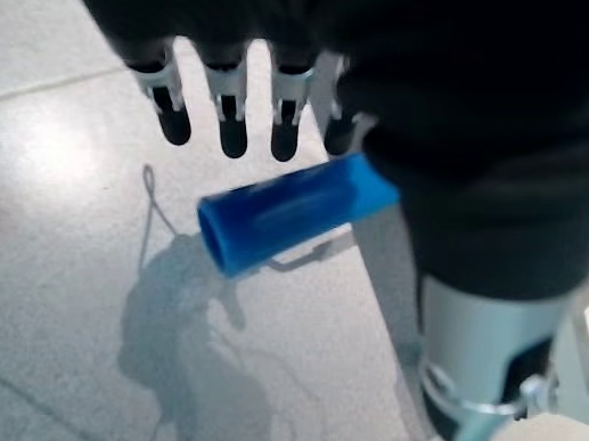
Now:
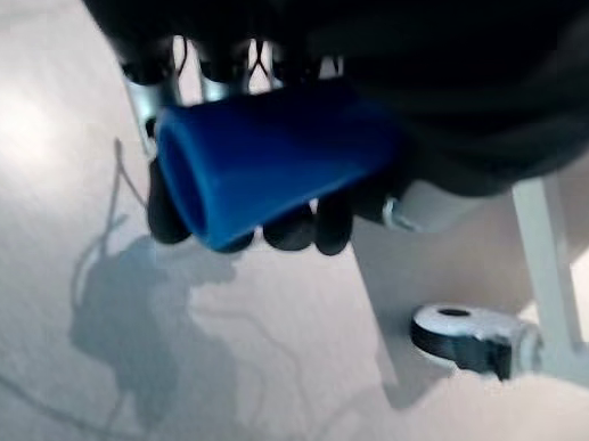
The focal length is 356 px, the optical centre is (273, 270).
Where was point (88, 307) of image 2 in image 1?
[130, 333]
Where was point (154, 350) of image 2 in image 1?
[187, 372]
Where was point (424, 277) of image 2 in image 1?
hidden
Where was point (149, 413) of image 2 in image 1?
[182, 431]
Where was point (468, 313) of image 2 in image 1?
hidden
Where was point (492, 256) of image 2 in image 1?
hidden
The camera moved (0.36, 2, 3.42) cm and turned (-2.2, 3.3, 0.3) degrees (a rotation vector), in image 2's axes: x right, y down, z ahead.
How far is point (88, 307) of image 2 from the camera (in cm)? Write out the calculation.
In image 1: (130, 333)
Lens distortion: small
Corrected for the turn = (130, 333) rotated by (2.2, -3.3, -0.3) degrees = (107, 321)
Disparity in x = 107 - 88 = 19 px
Pixels from centre = 107 - 273 = -166 px
Depth = (focal length * move right - pixels from centre * move ahead) / disparity = (356 * 0.36 - (-166) * 3.42) / 19 = (128.16 - (-567.72)) / 19 = 695.88 / 19 = 36.6 cm
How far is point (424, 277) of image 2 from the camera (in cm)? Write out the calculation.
In image 1: hidden, so can't triangulate
Depth ~ 55.3 cm
